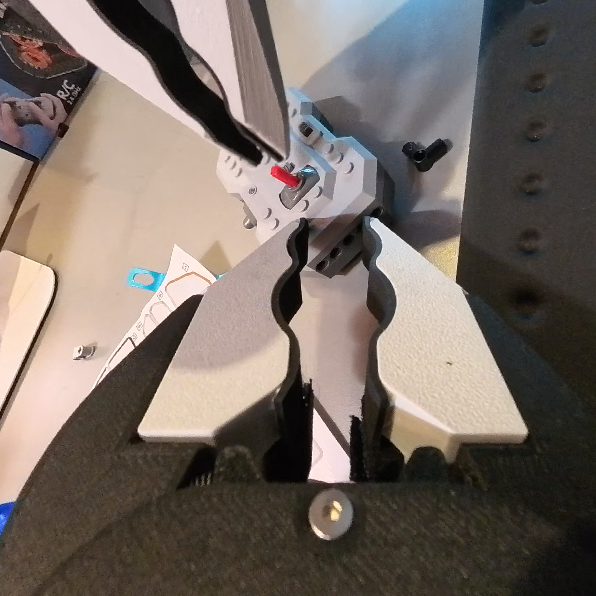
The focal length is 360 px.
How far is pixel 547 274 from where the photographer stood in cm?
10.9

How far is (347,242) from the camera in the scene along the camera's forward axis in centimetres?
15.8

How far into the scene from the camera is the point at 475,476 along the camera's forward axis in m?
0.058

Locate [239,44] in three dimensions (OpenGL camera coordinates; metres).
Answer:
(-0.016, 0.071, -0.096)

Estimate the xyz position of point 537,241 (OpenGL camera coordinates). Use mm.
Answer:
(79, 19, -112)

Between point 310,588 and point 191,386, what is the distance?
0.131ft

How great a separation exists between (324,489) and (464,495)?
20 mm

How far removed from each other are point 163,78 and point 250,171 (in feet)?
0.230

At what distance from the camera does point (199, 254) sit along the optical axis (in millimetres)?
242

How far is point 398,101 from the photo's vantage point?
0.588 ft

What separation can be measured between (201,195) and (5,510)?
0.623 ft

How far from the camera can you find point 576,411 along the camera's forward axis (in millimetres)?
64

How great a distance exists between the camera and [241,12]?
0.295ft

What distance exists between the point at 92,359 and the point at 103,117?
0.868 ft

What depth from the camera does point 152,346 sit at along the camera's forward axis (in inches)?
3.34

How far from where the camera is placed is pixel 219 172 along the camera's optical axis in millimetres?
197

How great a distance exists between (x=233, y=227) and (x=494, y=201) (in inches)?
6.07

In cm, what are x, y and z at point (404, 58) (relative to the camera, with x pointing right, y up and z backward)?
(5.9, 13.3, -18.3)
